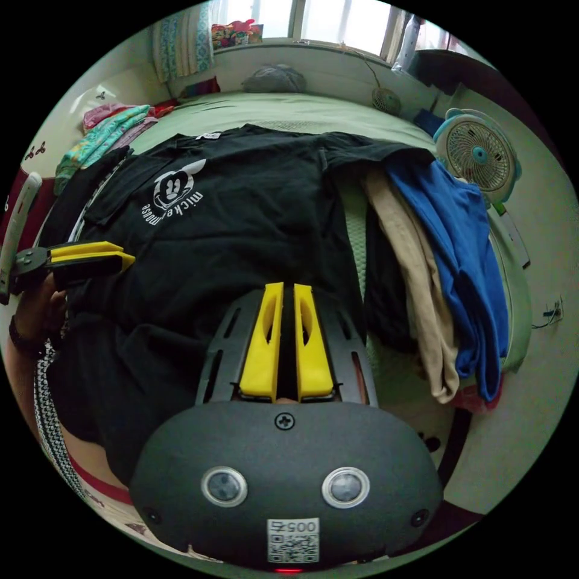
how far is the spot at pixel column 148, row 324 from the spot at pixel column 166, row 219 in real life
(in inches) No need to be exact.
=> 7in
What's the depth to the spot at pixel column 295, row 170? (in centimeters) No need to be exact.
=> 24cm
